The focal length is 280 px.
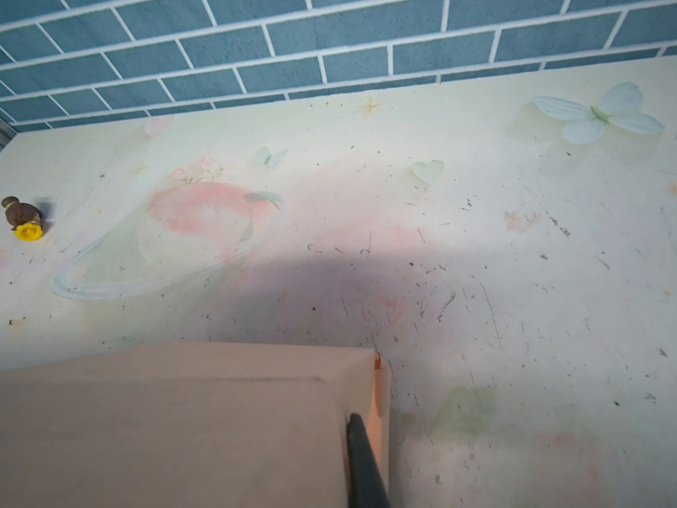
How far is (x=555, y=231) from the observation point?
0.822 ft

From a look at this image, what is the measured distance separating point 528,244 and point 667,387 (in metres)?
0.122

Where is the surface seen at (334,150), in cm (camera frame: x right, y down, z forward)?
(-0.4, -11.7, 35.7)

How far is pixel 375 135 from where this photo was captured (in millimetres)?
359

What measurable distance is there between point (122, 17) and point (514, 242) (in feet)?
1.744

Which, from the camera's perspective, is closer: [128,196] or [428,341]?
[428,341]

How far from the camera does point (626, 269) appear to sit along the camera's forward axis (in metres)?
0.223

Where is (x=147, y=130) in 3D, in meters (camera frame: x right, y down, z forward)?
(-0.302, -0.183, 0.465)

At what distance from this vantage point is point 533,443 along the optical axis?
17.8 centimetres

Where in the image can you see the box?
(148, 431)

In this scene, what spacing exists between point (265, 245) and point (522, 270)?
240mm

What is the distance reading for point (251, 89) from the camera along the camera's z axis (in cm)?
44.2

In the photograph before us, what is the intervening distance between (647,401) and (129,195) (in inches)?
21.47

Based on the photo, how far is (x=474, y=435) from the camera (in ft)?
0.608

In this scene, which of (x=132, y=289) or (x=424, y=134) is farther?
(x=424, y=134)

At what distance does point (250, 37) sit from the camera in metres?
0.385

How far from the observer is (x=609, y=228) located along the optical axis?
0.798 ft

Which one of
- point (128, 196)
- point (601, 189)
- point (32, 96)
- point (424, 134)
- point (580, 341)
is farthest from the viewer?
point (32, 96)
